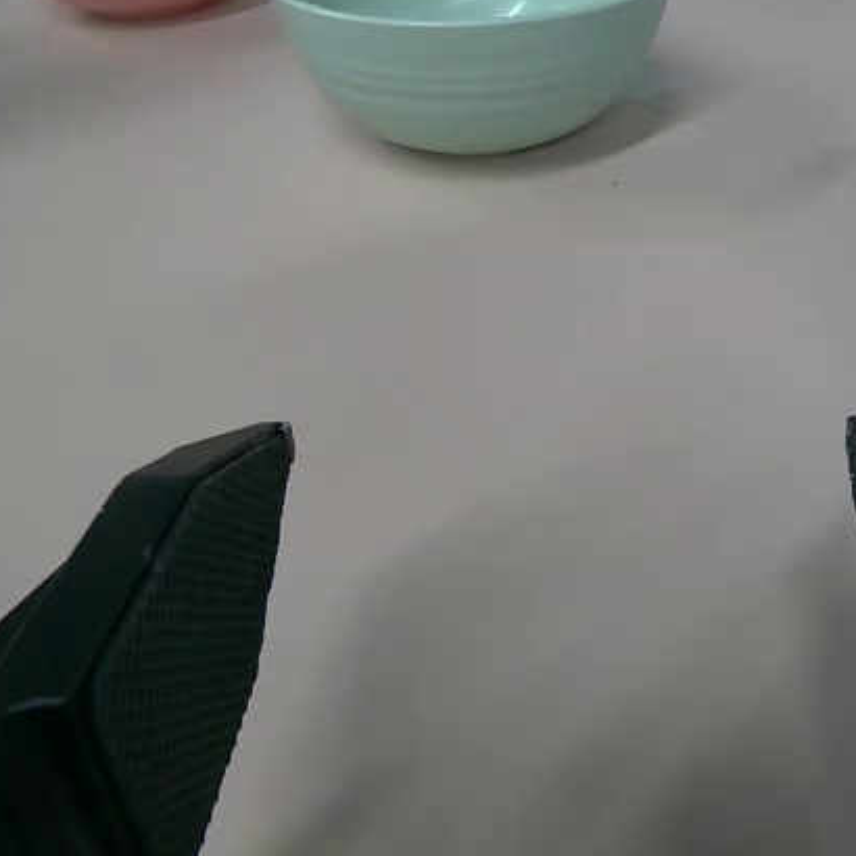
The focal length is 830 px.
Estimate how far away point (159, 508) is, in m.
0.072
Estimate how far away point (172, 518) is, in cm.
7.1
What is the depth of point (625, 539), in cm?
14.9
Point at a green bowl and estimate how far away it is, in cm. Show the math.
Location: (429, 74)
Opposite edges: (289, 33), (654, 33)
Apparent size = 654 − 289 = 365 px
True size ≈ 10.8 cm
Depth = focal length × true size / apparent size = 830 × 10.8 / 365 = 24.6 cm
